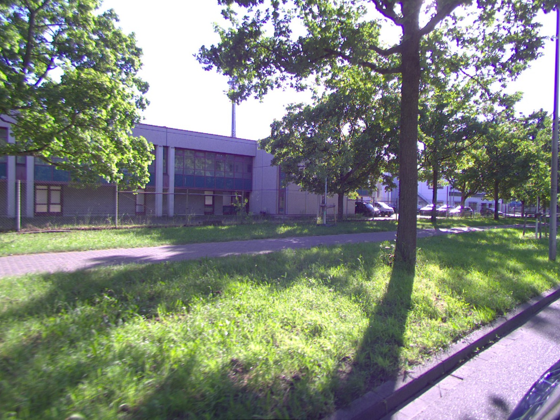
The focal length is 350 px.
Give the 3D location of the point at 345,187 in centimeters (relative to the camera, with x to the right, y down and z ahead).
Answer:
(439, -148, 2356)

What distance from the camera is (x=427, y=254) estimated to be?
931cm

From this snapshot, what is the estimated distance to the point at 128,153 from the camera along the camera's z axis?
12.2 meters

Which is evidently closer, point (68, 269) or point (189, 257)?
point (68, 269)

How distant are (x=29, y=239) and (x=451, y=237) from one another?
1432cm

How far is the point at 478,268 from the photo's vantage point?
289 inches

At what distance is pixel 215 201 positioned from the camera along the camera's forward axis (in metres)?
38.0

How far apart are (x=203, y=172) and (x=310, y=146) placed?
17.7m

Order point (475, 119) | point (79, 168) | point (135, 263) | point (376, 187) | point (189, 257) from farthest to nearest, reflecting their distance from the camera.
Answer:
1. point (376, 187)
2. point (475, 119)
3. point (79, 168)
4. point (189, 257)
5. point (135, 263)

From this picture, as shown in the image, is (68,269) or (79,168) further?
(79,168)

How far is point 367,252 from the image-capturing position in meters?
8.83

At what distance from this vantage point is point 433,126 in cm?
2121

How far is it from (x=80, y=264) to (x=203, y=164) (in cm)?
3180

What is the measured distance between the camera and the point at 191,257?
25.4ft

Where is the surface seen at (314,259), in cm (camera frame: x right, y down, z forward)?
(75, 104, 769)

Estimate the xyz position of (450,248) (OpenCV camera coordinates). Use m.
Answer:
(5.07, 1.10, 10.49)

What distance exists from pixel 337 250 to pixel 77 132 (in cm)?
1227

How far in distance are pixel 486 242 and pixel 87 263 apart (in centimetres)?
1258

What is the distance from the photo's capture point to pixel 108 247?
857 cm

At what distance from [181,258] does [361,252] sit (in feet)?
14.7

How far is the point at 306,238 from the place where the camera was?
12.1 m

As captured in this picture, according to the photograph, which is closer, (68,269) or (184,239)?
(68,269)

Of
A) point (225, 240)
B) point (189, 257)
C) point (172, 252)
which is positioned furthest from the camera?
point (225, 240)
